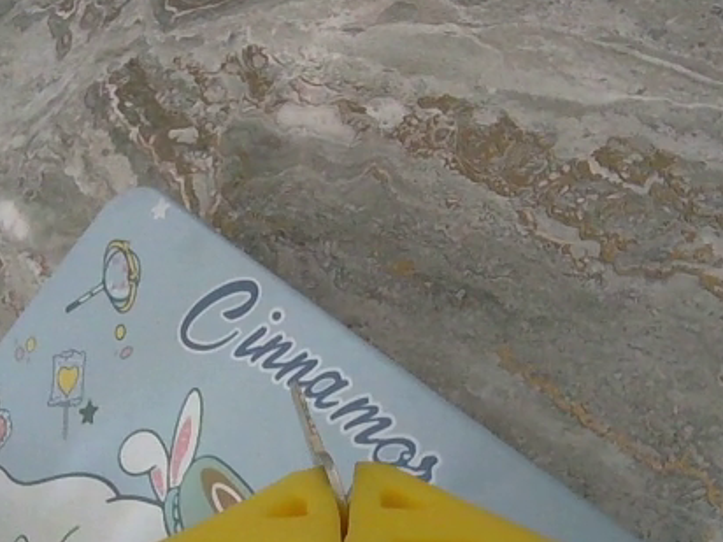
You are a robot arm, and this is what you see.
I want to know how far pixel (113, 113) is from the camera. Answer in inches. Roughly is fine.

Close to 13 inches.

I want to know how far pixel (632, 465) is from the camera. Answer in inches. Roughly is fine.

Close to 8 inches.

I want to know how far pixel (558, 53) is from the camera. Answer in inches. Roughly is fine.

Close to 10 inches.

